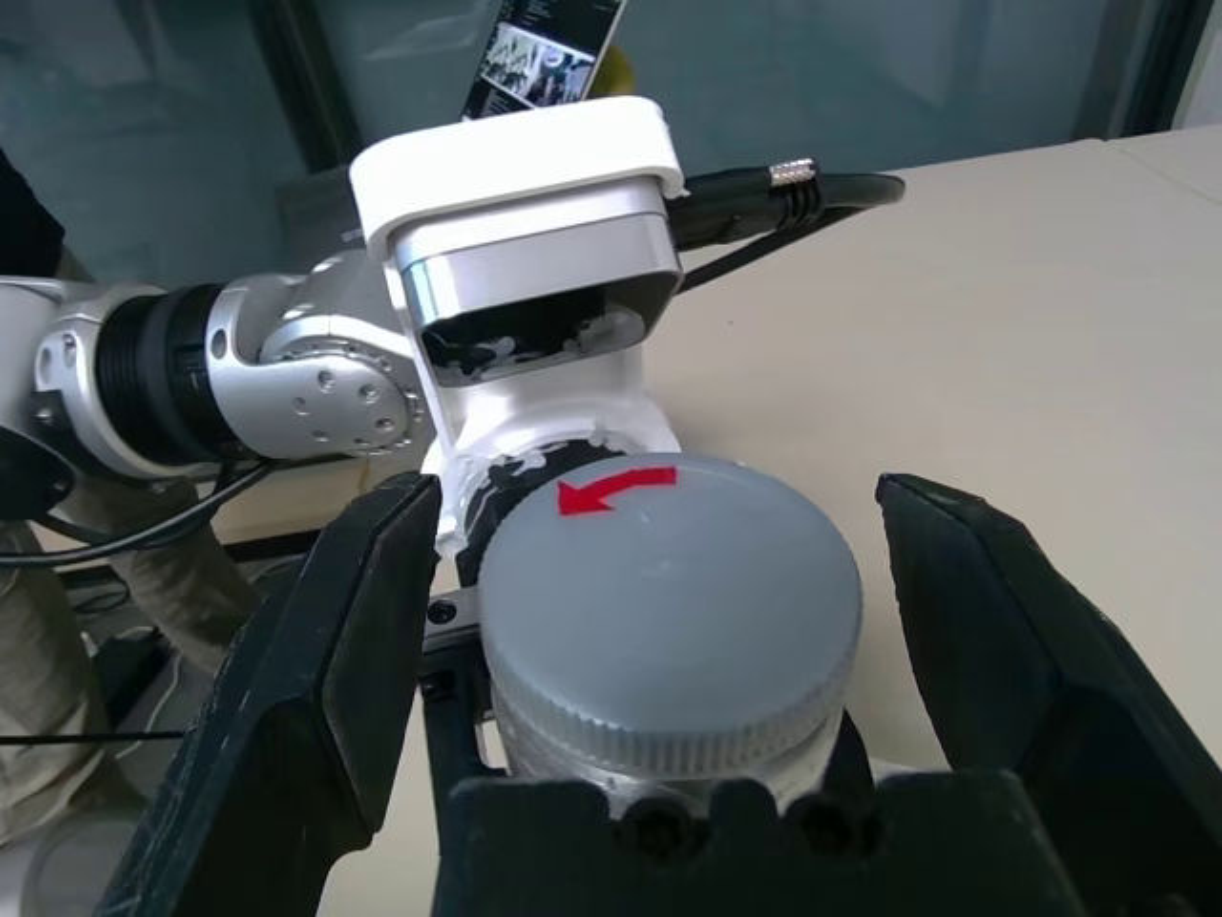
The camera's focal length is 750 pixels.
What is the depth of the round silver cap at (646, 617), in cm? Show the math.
True size ≈ 4.7 cm
Edges: (484, 628), (859, 604)
Size in the image = √((859 - 484)² + (628 - 604)²) = 376 px
Depth = focal length · true size / size in the image = 750 · 4.7 / 376 = 9.4 cm
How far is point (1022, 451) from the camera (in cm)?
37.9
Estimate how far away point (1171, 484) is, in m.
0.347
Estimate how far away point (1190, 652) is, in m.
0.280
